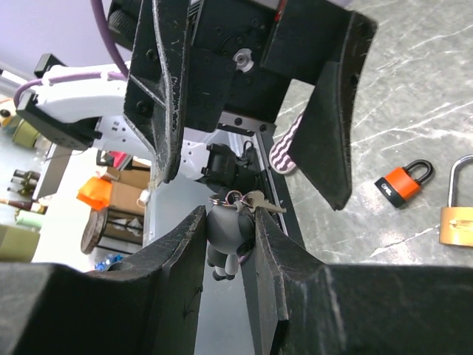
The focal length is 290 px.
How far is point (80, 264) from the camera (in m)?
2.175
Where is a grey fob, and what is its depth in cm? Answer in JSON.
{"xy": [224, 247], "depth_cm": 13.4}
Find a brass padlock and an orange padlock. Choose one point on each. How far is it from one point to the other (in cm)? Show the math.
Brass padlock: pixel (458, 215), depth ≈ 33.9 cm
Orange padlock: pixel (403, 181), depth ≈ 39.6 cm
Gap across the image ≈ 5.2 cm
Depth gap = 39.6 - 33.9 = 5.7 cm
Straight-line distance = √(gap across the image² + depth gap²) = √(5.2² + 5.7²) = 7.7 cm
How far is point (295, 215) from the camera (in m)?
0.548
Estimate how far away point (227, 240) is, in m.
0.132
